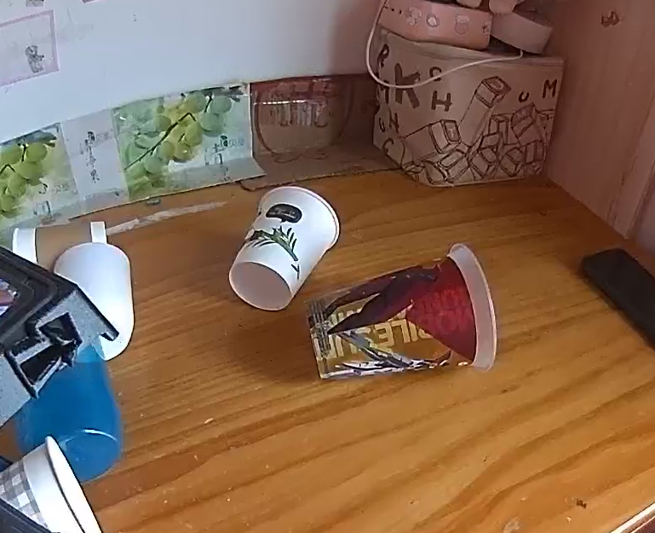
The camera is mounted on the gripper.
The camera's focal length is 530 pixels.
**Question:** Quick one: depth of the cup seen at column 43, row 495? A rough figure will do.
**Answer:** From where the picture was taken, the cup seen at column 43, row 495 is about 20cm away.

**Question:** Quick one: depth of the phone seen at column 649, row 307? A rough figure will do.
**Answer:** From where the picture was taken, the phone seen at column 649, row 307 is about 43cm away.

**Question:** Quick one: depth of pixel column 59, row 97? A rough figure will do.
**Answer:** From where the picture was taken, pixel column 59, row 97 is about 50cm away.

**Question:** Quick one: depth of pixel column 518, row 487? A rough figure will do.
**Answer:** From where the picture was taken, pixel column 518, row 487 is about 29cm away.

**Question:** Quick one: depth of pixel column 194, row 478? A rough figure will do.
**Answer:** From where the picture was taken, pixel column 194, row 478 is about 29cm away.

**Question:** Quick one: depth of pixel column 648, row 88? A rough figure will do.
**Answer:** From where the picture was taken, pixel column 648, row 88 is about 47cm away.

